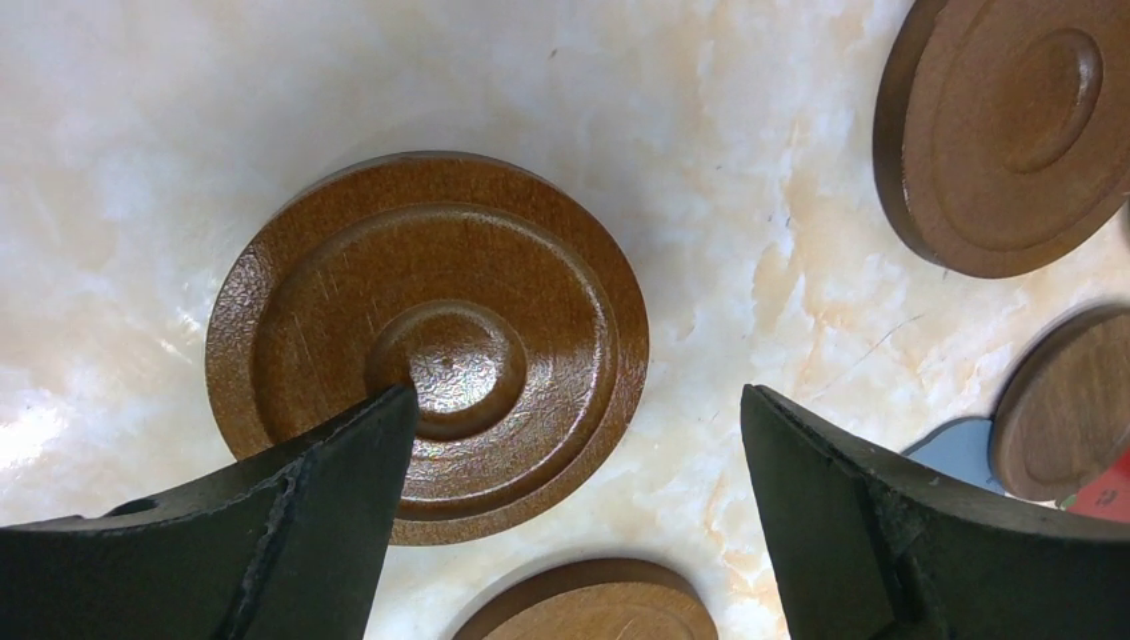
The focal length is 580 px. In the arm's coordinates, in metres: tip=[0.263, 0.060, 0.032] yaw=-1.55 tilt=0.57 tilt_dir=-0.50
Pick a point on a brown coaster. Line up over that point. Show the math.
Brown coaster: pixel (441, 280)
Spot straight below the gripper: (563, 378)
Gap right in the image: about -0.030 m
Gap up in the image: about 0.030 m
Image right, in the arm's axes = (cos(yaw), sin(yaw)) = (cos(-1.55), sin(-1.55)) = (0.021, -1.000)
Image up, in the arm's axes = (-sin(yaw), cos(yaw)) = (1.000, 0.021)
Move = gap right * image right + gap up * image up = -0.030 * (0.021, -1.000) + 0.030 * (1.000, 0.021) = (0.029, 0.031) m
New position = tip + move = (0.263, 0.060) + (0.029, 0.031) = (0.292, 0.091) m
Length of the move = sqrt(0.029^2 + 0.031^2) = 0.042 m
Lined up before moving (within 0.02 m)? 0.042 >= 0.02, so no
